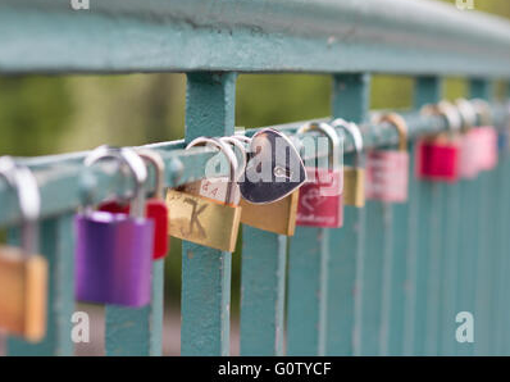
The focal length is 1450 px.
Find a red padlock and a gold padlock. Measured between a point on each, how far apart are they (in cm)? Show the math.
Red padlock: at (151, 207), depth ≈ 64.9 cm
Gold padlock: at (206, 209), depth ≈ 68.8 cm
Offset in the image plane ≈ 2.3 cm
Depth offset = 68.8 - 64.9 = 3.9 cm
Total distance = sqrt(offset in the image plane^2 + depth offset^2) = sqrt(2.3^2 + 3.9^2) = 4.5 cm
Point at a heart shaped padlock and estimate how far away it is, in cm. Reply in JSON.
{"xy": [272, 168], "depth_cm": 71.1}
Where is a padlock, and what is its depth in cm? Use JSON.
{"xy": [115, 244], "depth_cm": 60.6}
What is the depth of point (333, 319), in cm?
94.1
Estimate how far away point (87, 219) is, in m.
0.61
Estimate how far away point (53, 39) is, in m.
0.57
